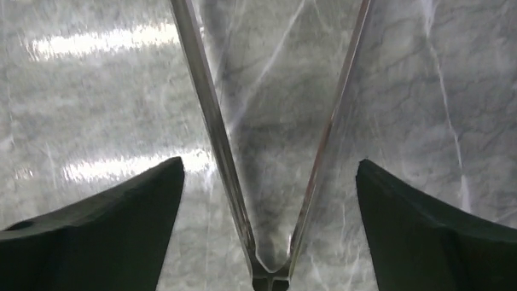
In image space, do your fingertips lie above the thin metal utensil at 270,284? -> Yes.
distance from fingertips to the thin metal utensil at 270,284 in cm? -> 9.9 centimetres.
